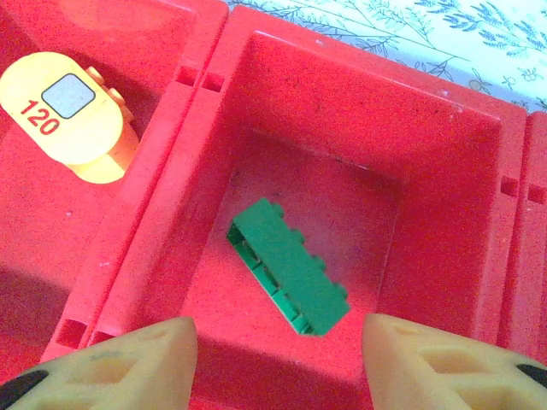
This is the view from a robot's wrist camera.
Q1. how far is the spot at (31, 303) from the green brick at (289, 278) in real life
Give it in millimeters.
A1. 128

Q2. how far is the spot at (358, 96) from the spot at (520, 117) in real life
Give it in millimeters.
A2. 61

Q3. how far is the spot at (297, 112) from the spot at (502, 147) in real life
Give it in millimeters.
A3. 87

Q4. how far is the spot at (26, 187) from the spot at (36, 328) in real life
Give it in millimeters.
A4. 72

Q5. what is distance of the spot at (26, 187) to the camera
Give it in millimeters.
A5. 174

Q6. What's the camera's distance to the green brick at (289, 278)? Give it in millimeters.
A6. 144

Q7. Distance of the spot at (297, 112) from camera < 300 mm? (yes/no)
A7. yes

